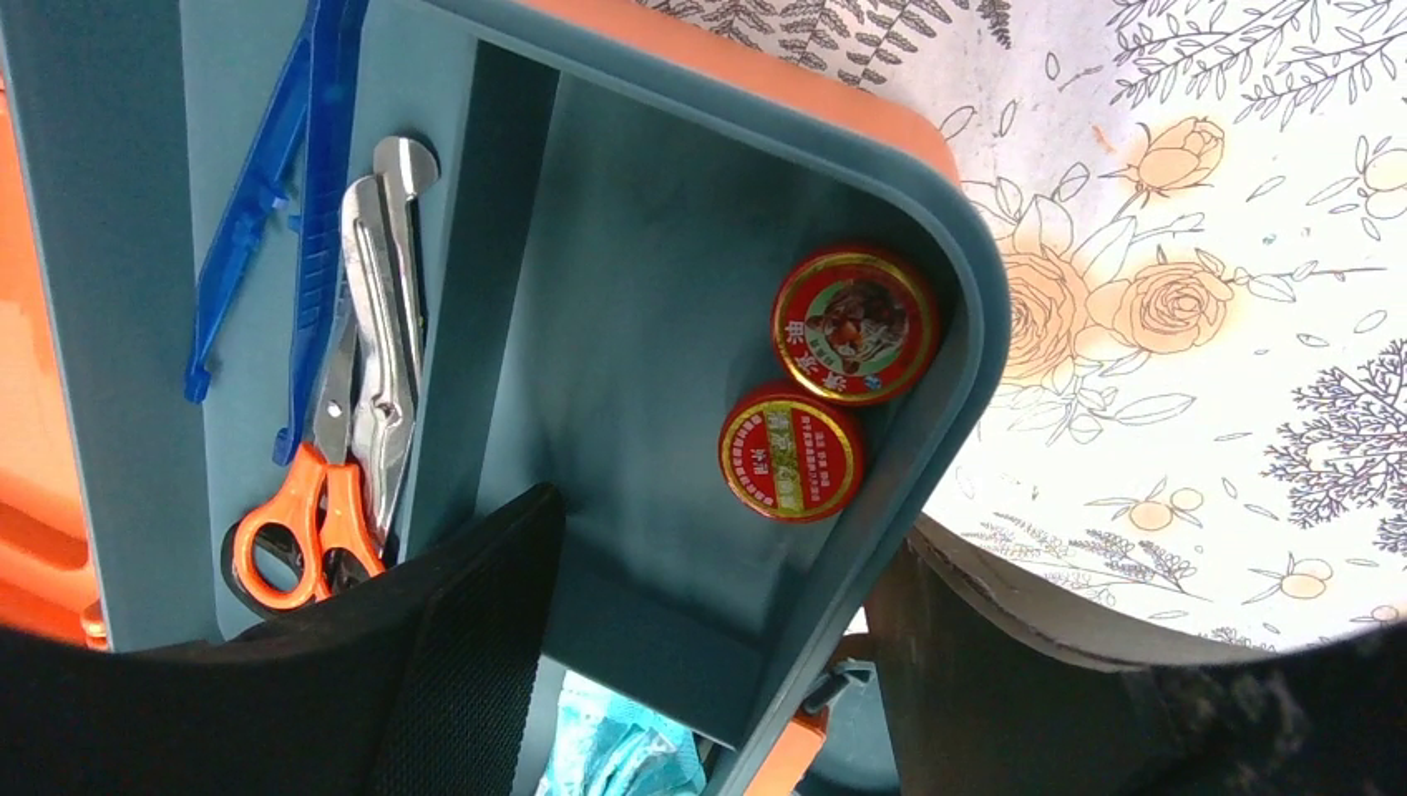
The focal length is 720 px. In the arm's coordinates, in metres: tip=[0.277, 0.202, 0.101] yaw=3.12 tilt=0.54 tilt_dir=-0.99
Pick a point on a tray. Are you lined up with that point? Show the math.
Tray: at (661, 161)
Going straight down, the gripper lands at: (706, 494)
Offset right in the image: about -0.006 m
Offset up in the image: about 0.066 m
Image right, in the arm's axes = (cos(yaw), sin(yaw)) = (cos(3.12), sin(3.12)) = (-1.000, 0.022)
Image up, in the arm's axes = (-sin(yaw), cos(yaw)) = (-0.022, -1.000)
Move = offset right * image right + offset up * image up = -0.006 * (-1.000, 0.022) + 0.066 * (-0.022, -1.000) = (0.005, -0.066) m
Target = tip + move = (0.277, 0.202) + (0.005, -0.066) = (0.282, 0.136) m
Distance to move = sqrt(0.005^2 + (-0.066)^2) = 0.066 m
Lined up (within 0.02 m)? 0.066 >= 0.02, so no
